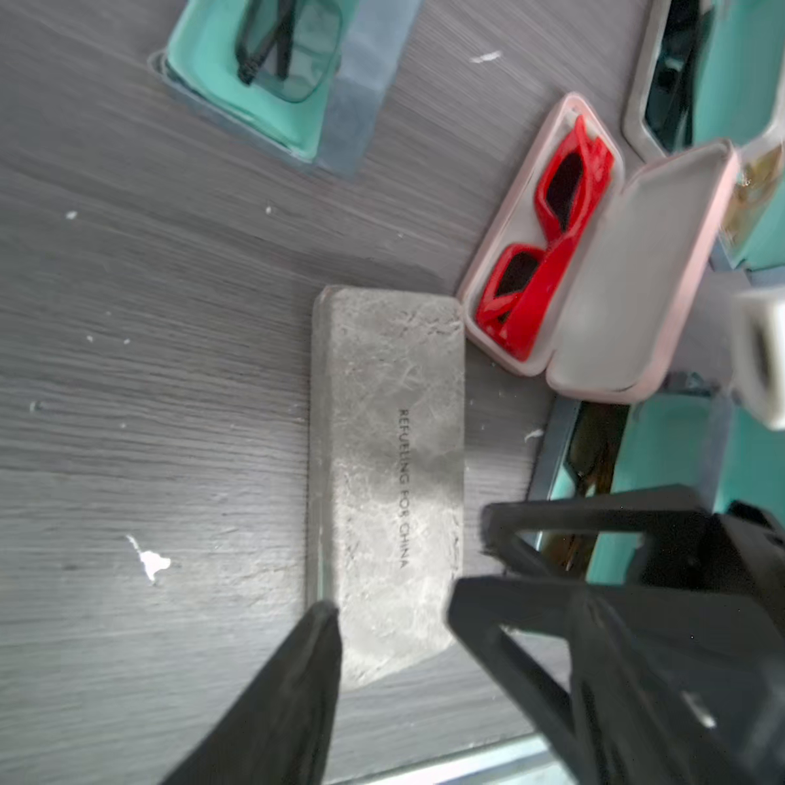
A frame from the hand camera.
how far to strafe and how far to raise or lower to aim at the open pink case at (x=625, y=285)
right: 9.9cm and up: 2.2cm

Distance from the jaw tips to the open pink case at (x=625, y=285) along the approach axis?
17.7cm

